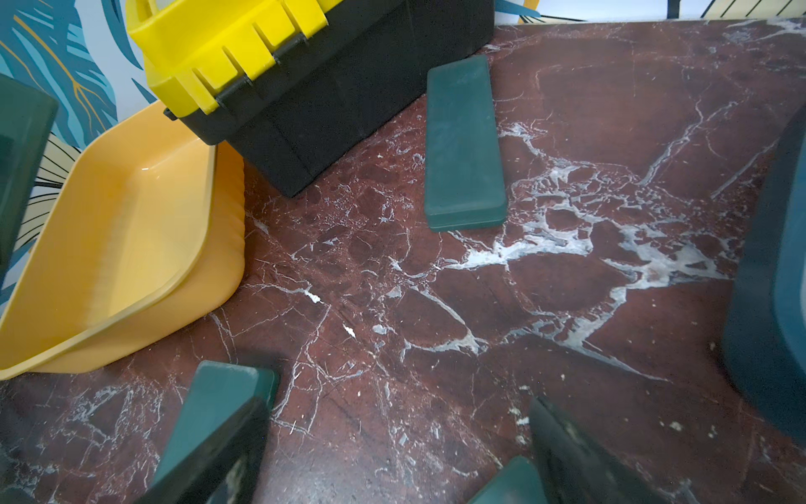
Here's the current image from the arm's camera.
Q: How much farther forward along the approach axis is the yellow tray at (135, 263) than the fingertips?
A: About 10.3 in.
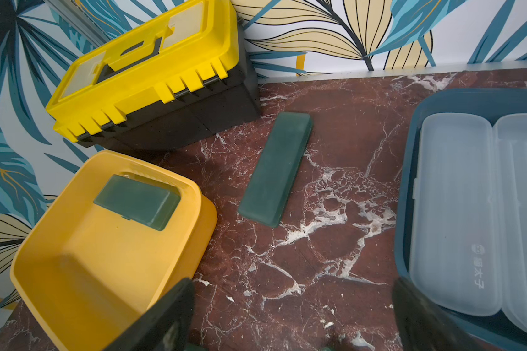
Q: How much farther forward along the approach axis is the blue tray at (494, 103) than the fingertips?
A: About 8.0 in.
